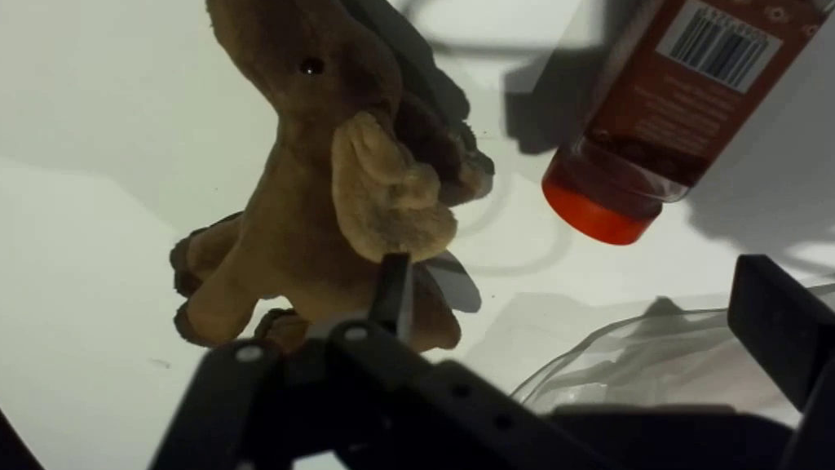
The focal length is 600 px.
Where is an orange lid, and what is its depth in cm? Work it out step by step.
Position in the image: (616, 229)
Edges: (542, 185), (646, 228)
Size in the image = √((646 - 542)² + (228 - 185)²) = 113 px
Actual size ≈ 4.0 cm
Depth = focal length · actual size / size in the image = 600 · 4.0 / 113 = 21.2 cm
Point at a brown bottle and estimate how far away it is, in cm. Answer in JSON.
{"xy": [740, 1], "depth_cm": 16.4}
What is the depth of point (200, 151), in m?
0.29
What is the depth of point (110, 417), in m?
0.44
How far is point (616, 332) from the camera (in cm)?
29.9
